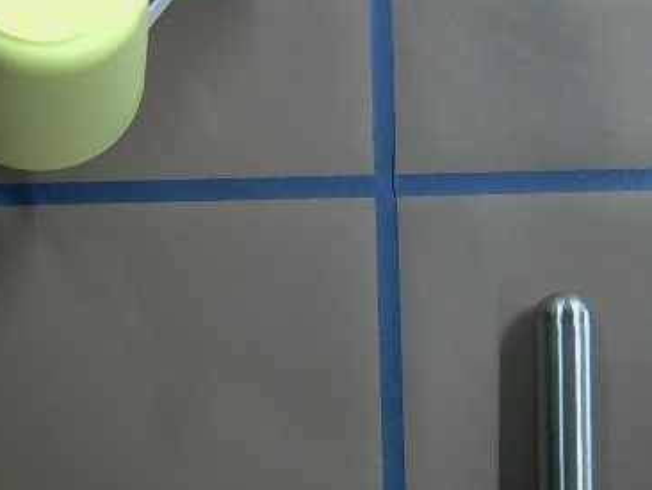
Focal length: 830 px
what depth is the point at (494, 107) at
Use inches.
14.8 in
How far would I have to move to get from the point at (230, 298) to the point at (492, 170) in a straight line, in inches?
5.1 in
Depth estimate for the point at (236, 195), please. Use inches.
14.3 in
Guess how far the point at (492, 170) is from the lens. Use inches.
14.7 in
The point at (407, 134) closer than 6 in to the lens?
No
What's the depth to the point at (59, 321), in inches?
13.8 in
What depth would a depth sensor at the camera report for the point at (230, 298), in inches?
14.1 in
